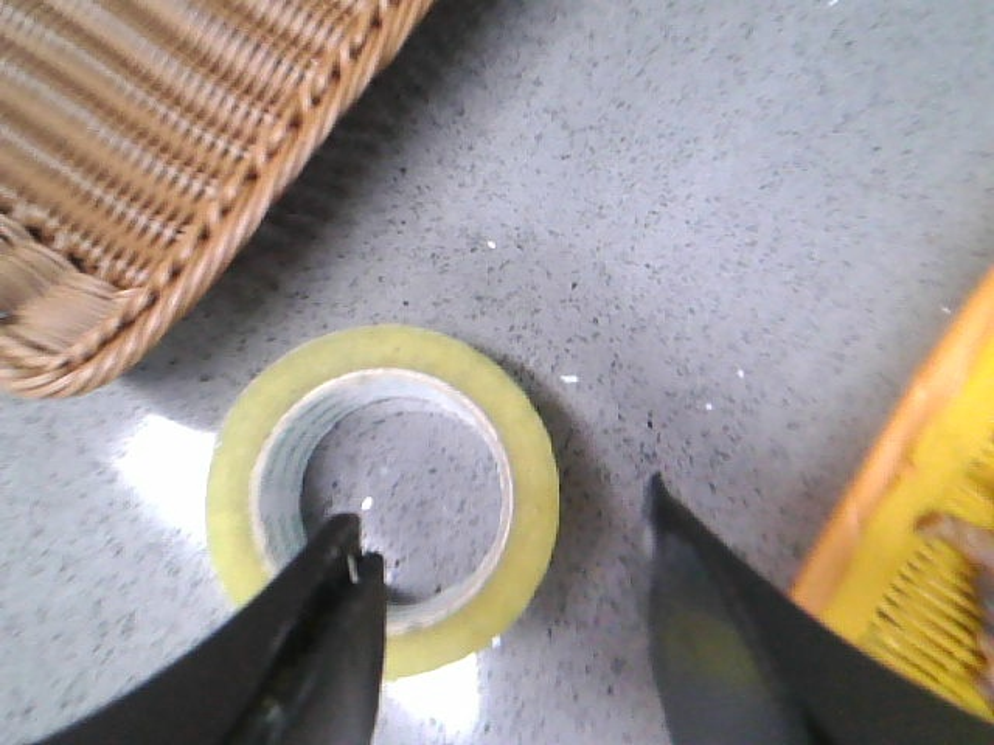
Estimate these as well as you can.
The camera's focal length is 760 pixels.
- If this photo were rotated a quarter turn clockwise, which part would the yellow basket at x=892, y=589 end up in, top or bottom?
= bottom
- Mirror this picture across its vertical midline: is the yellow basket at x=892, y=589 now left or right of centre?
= left
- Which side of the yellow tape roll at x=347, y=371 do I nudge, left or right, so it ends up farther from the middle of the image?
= right
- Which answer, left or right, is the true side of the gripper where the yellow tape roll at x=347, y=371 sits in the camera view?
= left
